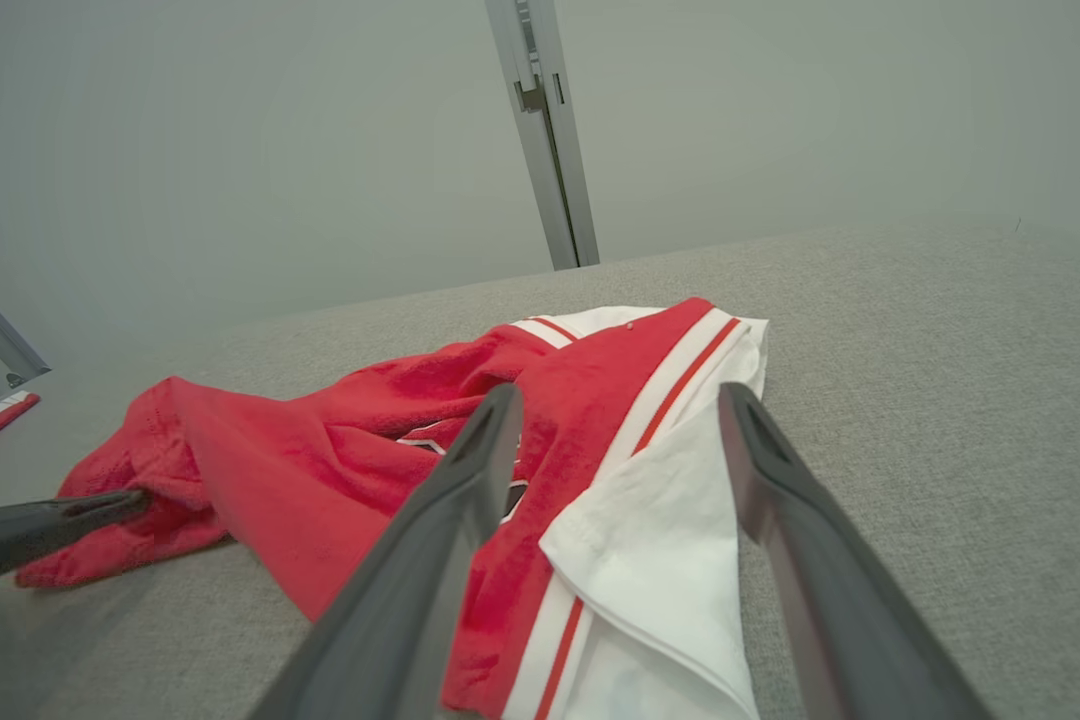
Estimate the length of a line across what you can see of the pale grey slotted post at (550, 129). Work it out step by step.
Actual size ≈ 7.3 cm
Endpoints: (520, 137), (574, 123)
Size in pixels = sqrt((574 - 520)^2 + (137 - 123)^2) = 56 px
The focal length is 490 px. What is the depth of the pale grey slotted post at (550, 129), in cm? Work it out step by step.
Distance = focal length * actual size / size in pixels = 490 * 7.3 / 56 = 63.9 cm
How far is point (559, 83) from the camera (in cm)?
62.0
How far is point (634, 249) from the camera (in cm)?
73.8
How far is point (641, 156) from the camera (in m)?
0.664
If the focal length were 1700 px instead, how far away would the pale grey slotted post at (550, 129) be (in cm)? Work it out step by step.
Distance = focal length * actual size / size in pixels = 1700 * 7.3 / 56 = 221.6 cm
